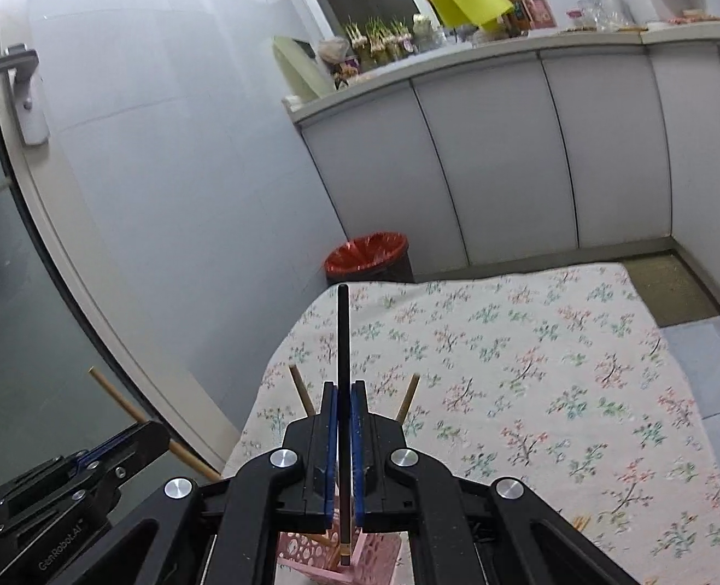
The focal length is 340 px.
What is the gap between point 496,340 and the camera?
17.96 inches

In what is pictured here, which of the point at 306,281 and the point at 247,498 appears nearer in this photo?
the point at 247,498

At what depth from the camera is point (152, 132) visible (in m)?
0.525

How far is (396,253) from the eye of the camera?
907 mm

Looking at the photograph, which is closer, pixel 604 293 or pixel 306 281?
pixel 604 293

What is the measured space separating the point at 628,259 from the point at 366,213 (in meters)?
0.964

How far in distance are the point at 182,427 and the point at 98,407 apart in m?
0.124

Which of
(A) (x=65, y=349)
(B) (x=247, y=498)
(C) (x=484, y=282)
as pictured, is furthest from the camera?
(C) (x=484, y=282)

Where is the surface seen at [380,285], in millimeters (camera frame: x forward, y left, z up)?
(665, -41, 15)

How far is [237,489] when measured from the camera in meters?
0.064

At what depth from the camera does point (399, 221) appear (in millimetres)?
1113

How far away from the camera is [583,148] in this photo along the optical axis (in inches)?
30.95

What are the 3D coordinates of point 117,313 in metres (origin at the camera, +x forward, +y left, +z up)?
(0.329, 0.291, -0.021)

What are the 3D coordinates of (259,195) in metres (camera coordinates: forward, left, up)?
(0.816, 0.254, 0.252)

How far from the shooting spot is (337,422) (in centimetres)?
10.1

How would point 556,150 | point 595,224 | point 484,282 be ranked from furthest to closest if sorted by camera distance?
point 595,224 > point 556,150 > point 484,282

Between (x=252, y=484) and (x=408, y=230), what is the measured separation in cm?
110.3

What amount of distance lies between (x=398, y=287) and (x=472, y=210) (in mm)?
527

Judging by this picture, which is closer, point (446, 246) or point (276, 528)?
point (276, 528)

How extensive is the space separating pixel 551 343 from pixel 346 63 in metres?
1.489

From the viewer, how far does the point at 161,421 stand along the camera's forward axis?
36.1 cm

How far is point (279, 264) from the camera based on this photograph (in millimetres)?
847

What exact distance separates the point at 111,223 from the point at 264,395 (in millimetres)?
390
